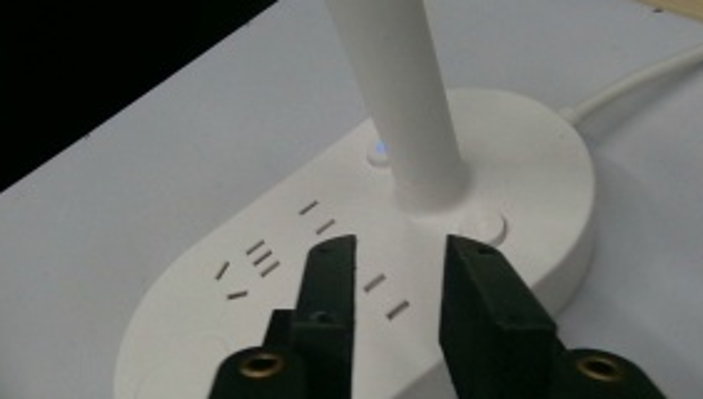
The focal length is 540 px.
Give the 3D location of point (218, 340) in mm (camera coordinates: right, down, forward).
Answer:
(-45, 47, 178)

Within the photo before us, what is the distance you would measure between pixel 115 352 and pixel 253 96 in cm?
15.8

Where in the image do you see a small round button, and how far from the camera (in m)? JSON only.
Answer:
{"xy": [484, 225], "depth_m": 0.170}

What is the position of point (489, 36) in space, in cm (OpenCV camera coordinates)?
(6.9, -8.1, 27.8)

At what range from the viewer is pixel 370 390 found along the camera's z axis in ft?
0.497

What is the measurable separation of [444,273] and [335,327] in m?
0.047

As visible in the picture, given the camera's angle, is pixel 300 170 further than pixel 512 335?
Yes

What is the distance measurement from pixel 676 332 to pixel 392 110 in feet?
0.361

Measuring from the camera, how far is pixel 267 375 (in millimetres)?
67

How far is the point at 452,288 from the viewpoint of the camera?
105mm

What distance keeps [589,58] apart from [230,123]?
18.3 cm

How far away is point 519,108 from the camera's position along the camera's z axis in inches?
7.76

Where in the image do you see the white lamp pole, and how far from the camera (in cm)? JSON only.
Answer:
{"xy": [385, 78], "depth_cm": 13.7}

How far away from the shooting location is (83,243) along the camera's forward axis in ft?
0.925

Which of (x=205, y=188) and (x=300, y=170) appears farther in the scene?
(x=205, y=188)

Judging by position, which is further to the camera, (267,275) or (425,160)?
(267,275)

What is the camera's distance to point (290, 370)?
0.068 m

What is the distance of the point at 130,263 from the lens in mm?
261

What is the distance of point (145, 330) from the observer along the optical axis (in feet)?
0.624
